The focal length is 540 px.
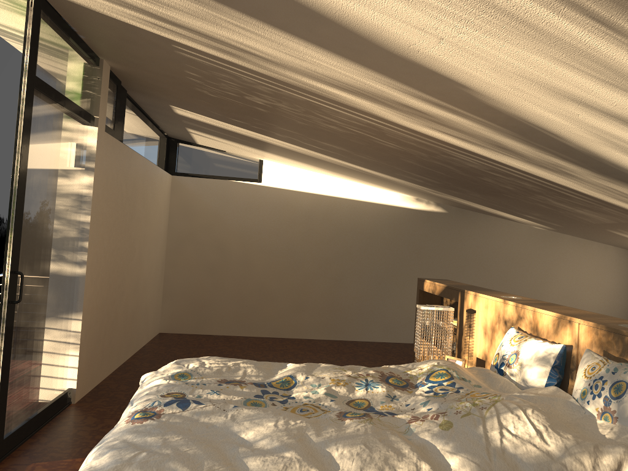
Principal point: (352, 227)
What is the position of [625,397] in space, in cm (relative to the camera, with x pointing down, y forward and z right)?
(60, 191, 96)

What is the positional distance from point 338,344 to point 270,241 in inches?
62.4

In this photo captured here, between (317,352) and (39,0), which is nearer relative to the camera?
(39,0)

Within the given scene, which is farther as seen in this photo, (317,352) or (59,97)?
(317,352)

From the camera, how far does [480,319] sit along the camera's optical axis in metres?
3.81

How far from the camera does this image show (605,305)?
7690 mm

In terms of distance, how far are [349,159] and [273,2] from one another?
334 cm

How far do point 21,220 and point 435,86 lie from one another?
7.62 feet

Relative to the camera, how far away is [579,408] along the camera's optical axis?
2110mm

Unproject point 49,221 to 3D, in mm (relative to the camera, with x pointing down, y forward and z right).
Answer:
(-38, 3256, -1814)

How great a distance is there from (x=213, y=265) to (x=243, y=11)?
188 inches

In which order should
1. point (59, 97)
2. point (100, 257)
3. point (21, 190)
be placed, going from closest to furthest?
point (21, 190), point (59, 97), point (100, 257)

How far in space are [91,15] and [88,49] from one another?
0.69 m

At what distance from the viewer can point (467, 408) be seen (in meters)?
2.04

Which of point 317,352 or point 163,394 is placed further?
point 317,352

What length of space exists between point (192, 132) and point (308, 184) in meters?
1.65

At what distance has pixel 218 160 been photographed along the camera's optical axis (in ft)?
23.0

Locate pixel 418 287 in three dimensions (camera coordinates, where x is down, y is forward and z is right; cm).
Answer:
(60, 541, 66)

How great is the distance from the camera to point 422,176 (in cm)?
571

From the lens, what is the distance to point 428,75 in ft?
9.19

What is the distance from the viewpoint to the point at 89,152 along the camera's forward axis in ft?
12.7

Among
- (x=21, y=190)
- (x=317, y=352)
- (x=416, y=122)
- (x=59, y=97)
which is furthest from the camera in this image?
(x=317, y=352)

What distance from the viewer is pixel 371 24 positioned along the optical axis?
2.36 meters
